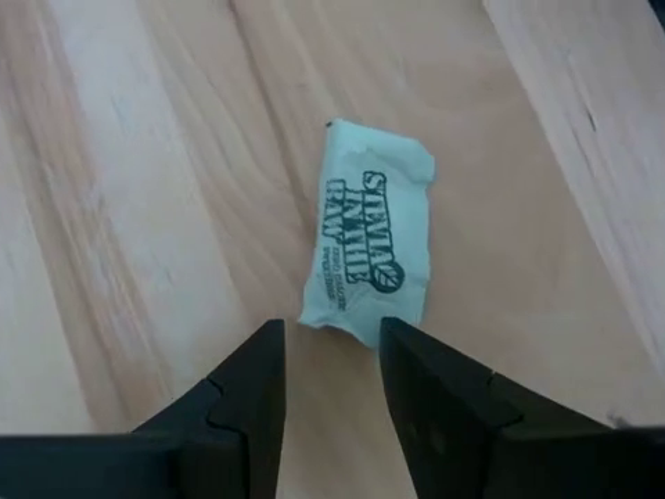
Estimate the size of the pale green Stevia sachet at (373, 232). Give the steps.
True span ≈ 5.8 cm
Edges: (358, 340), (388, 132)
Apparent span = √((388 - 358)² + (340 - 132)²) = 210 px
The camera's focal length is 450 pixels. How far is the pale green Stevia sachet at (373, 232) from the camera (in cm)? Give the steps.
Distance = focal length × true span / apparent span = 450 × 5.8 / 210 = 12.4 cm
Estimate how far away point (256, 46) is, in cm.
13.0
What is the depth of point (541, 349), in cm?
11.7
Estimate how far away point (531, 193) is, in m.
0.12
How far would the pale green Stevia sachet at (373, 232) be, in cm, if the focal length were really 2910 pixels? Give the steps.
Distance = focal length × true span / apparent span = 2910 × 5.8 / 210 = 80.4 cm
